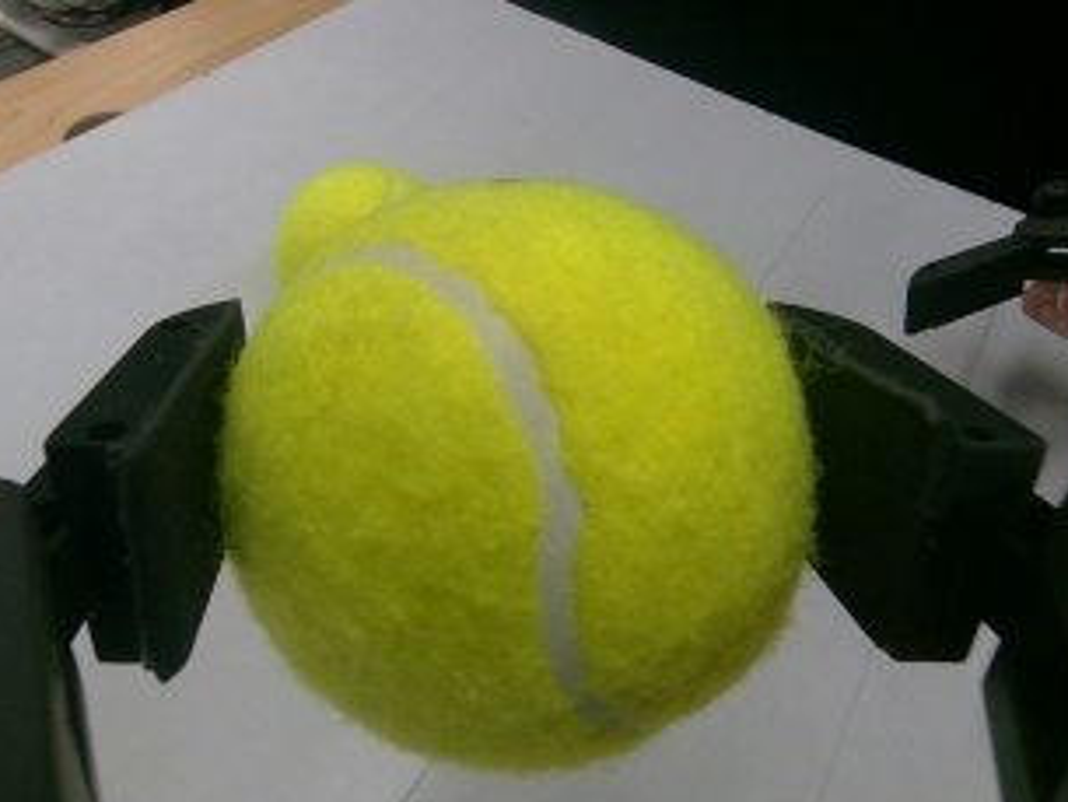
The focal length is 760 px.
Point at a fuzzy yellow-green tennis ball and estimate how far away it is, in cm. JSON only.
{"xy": [516, 481], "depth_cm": 7.0}
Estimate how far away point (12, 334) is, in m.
0.28
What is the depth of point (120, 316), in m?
0.29
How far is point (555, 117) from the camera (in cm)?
41.6
